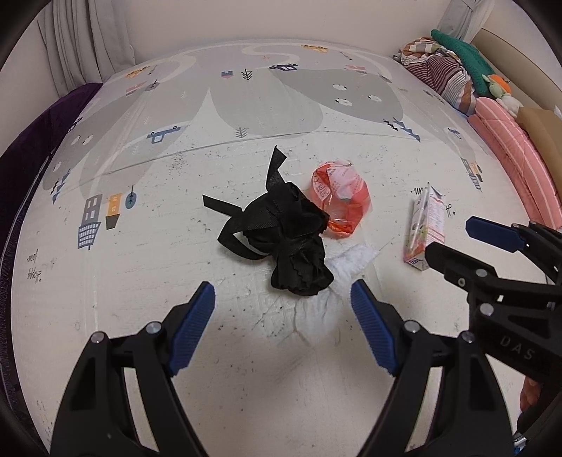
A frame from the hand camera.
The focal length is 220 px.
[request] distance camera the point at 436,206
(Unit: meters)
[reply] Around 0.251 m
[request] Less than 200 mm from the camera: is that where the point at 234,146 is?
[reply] No
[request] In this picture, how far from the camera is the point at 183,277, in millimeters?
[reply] Around 233 mm
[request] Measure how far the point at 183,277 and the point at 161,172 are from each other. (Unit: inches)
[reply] Around 7.0 in
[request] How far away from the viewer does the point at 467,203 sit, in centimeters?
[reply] Around 32.8 cm
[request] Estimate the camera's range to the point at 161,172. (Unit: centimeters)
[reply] Around 29.7 cm
